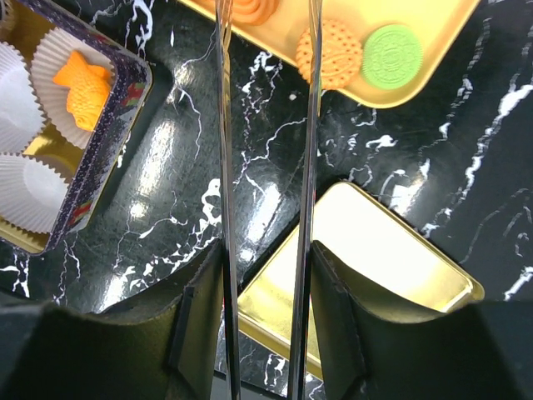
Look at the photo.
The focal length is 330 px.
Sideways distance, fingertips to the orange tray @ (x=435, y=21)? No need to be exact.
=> Right 122 mm.
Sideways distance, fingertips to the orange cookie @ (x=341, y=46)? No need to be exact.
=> Right 53 mm.
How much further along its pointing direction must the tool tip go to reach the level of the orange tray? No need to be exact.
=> 167 mm.
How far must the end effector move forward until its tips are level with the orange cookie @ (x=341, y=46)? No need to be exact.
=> 148 mm.
